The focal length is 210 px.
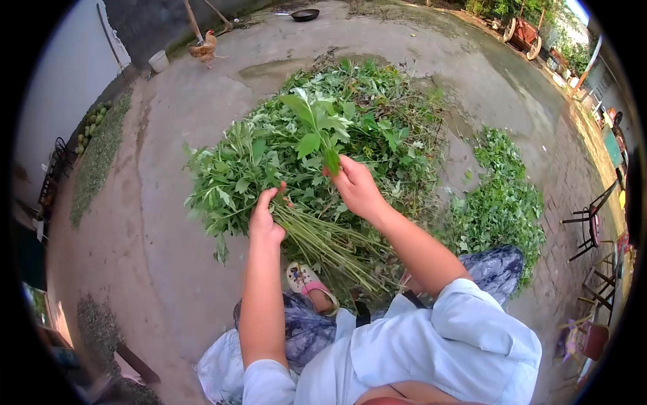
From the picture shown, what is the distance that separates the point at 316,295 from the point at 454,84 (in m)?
1.642

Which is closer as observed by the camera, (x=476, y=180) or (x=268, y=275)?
(x=268, y=275)

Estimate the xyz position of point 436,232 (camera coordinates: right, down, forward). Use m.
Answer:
(0.458, 0.145, 0.777)

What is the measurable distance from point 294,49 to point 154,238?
167.4 centimetres

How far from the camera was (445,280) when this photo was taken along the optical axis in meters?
0.289

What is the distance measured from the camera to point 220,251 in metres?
0.390

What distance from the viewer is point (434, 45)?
135.0cm

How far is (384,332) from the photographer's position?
253 mm

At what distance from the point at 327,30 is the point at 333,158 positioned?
74.81 inches

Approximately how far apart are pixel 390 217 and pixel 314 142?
15.6 cm

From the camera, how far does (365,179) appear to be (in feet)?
0.999

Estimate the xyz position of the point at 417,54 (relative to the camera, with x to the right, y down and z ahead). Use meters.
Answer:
(0.740, -1.175, 1.281)

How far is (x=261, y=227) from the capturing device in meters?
0.332

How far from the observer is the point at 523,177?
2.787 ft

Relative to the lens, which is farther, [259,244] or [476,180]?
[476,180]

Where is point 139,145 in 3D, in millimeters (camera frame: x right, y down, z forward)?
(-1531, -423, 1115)

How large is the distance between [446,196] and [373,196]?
0.764 m

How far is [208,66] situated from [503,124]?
97.26 inches

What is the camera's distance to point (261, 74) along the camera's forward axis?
49.78 inches

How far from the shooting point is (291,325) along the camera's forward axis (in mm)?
358
